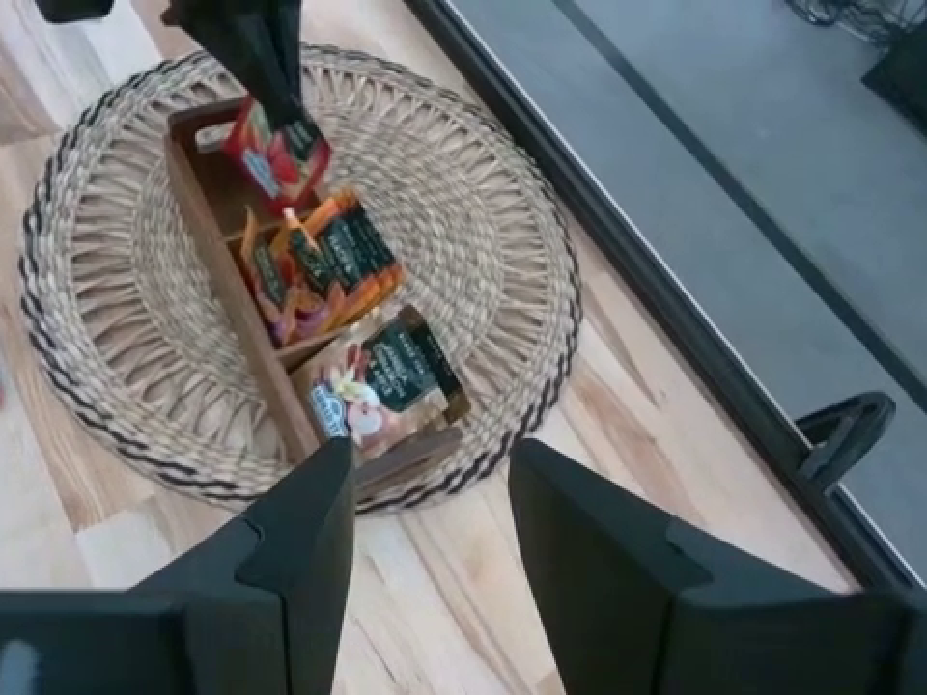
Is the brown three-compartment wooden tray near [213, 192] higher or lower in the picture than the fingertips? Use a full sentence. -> In the picture, the brown three-compartment wooden tray near [213, 192] appears higher than the fingertips.
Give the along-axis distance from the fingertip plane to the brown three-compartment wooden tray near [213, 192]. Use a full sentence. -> Along where the gripper points, the separation between its tips and the brown three-compartment wooden tray near [213, 192] is 11.8 inches.
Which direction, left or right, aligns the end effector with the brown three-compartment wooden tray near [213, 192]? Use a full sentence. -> From the hand's current position, the brown three-compartment wooden tray near [213, 192] is to the left.
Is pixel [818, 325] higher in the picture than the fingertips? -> Yes.
